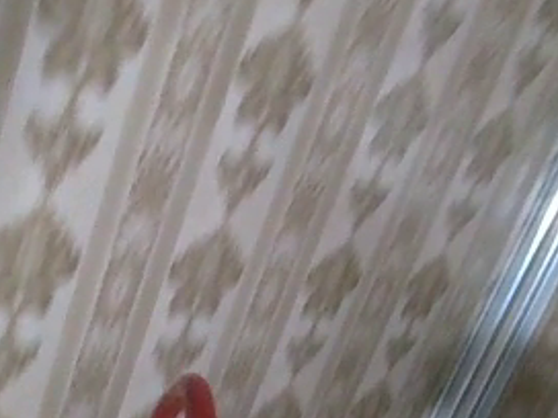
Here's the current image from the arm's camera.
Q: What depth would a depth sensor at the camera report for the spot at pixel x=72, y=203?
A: Approx. 17.8 inches.
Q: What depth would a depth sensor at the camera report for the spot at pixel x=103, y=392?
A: Approx. 20.5 inches.
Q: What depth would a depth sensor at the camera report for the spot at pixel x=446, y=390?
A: Approx. 34.3 inches.
